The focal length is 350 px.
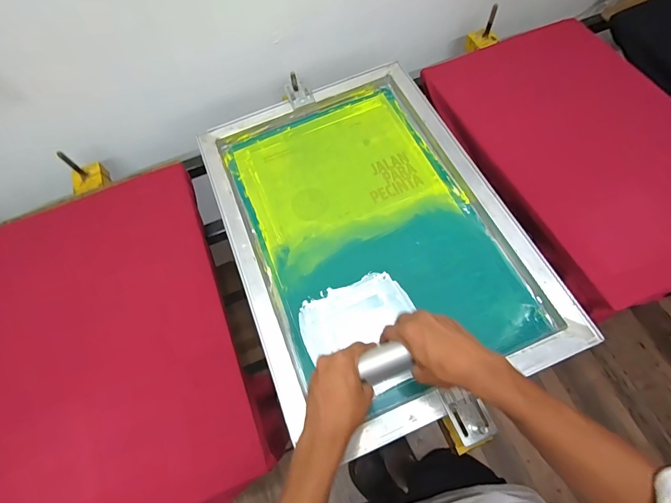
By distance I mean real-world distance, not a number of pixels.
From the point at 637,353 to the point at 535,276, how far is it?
116.8 cm

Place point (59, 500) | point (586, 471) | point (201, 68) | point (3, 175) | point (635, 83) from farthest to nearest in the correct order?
point (3, 175), point (201, 68), point (635, 83), point (59, 500), point (586, 471)

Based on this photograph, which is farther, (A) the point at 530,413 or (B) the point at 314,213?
(B) the point at 314,213

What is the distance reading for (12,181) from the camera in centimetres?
108.0

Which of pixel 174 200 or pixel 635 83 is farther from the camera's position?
pixel 635 83

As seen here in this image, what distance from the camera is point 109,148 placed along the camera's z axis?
2.864ft

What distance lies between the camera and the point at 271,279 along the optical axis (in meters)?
0.620

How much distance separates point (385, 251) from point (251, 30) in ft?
2.358

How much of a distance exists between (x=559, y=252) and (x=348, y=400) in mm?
475

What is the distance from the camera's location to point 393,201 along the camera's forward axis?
661mm

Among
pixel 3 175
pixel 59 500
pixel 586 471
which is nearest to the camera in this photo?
pixel 586 471

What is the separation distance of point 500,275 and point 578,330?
0.132 metres

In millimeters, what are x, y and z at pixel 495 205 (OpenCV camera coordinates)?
(278, -79, 610)

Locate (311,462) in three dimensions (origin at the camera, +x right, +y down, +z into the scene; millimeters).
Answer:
(-23, 204, 340)

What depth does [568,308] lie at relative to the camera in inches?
21.07

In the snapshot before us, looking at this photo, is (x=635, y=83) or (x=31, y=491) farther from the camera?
(x=635, y=83)

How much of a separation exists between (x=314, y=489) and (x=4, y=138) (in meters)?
1.261

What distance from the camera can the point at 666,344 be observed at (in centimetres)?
133.5

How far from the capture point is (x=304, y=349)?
565mm

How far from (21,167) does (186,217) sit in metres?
0.798

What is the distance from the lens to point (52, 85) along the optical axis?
0.721m

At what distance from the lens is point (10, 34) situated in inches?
24.48

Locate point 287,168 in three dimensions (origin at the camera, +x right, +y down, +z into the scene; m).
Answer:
(-0.099, -0.169, 0.717)
